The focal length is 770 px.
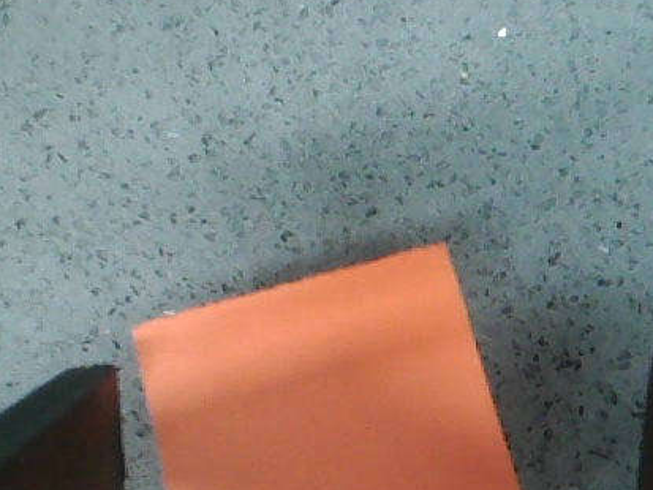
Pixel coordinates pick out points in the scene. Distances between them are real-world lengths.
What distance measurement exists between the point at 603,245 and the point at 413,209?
5.2cm

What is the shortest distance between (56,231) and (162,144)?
0.036 m

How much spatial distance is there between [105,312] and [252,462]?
84 mm

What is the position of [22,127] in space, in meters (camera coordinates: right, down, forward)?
(-0.082, -0.032, 0.216)

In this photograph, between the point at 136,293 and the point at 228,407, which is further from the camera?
the point at 136,293

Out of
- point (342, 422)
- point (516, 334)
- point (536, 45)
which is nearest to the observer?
point (342, 422)

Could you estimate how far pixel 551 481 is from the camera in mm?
190

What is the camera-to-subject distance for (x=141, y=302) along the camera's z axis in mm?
203

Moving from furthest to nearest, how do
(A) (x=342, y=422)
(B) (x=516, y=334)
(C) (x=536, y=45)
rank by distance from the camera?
1. (C) (x=536, y=45)
2. (B) (x=516, y=334)
3. (A) (x=342, y=422)

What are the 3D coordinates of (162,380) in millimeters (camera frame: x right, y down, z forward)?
(-28, 23, 137)

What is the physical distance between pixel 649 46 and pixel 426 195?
82mm

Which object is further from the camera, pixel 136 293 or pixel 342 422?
pixel 136 293

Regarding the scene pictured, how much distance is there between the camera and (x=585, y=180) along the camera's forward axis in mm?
211

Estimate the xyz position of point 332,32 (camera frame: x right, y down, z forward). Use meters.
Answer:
(0.002, -0.062, 0.224)

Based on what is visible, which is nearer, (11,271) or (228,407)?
(228,407)

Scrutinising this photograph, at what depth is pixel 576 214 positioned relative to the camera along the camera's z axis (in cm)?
20.9

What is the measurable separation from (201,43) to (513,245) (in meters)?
0.105

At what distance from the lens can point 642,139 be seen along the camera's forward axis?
8.45 inches

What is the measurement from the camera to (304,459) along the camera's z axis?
133 millimetres

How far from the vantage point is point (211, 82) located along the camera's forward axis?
0.220 metres

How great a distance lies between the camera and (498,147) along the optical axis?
0.214 meters

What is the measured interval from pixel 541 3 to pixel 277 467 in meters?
0.161

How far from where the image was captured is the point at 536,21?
0.739 feet
